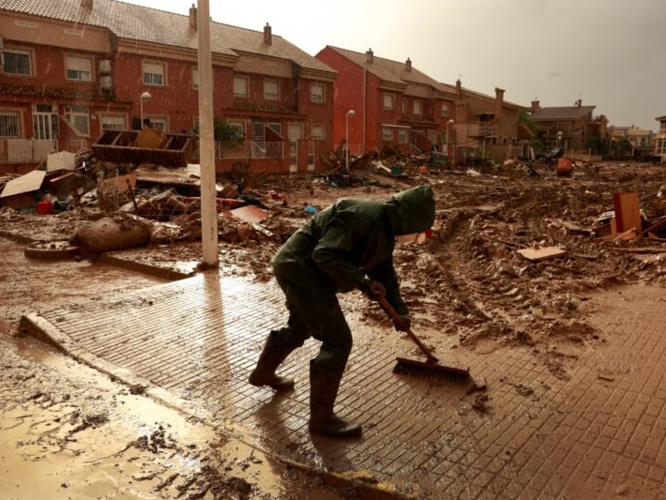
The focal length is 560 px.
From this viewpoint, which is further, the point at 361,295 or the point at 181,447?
the point at 361,295

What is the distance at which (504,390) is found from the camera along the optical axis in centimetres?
410

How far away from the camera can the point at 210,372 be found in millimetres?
4490

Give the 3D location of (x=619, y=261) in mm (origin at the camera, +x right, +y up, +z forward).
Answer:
(4342, -171, 8473)

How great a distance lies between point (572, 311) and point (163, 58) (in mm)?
27074

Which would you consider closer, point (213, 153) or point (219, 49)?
point (213, 153)

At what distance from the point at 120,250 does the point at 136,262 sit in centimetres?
124

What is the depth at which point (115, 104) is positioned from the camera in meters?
26.2

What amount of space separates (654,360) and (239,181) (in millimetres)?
20967

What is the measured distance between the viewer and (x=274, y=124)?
111ft

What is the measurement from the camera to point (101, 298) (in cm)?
653

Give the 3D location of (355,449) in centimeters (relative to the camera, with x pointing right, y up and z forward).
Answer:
(14, -120, 334)

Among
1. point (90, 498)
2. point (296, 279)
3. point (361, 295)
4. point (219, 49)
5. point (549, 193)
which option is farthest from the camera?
point (219, 49)

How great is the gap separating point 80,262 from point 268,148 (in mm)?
22736

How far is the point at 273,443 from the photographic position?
343 cm

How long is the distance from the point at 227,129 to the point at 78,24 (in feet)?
27.0

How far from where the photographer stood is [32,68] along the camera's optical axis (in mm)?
24703

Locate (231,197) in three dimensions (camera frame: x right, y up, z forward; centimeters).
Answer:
(-279, 144, 1522)

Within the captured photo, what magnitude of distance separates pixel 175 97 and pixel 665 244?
2525cm

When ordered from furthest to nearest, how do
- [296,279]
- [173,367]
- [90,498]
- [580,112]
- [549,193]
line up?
[580,112] → [549,193] → [173,367] → [296,279] → [90,498]

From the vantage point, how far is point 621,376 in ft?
14.2

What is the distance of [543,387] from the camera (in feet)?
13.6

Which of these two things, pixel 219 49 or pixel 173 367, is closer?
pixel 173 367
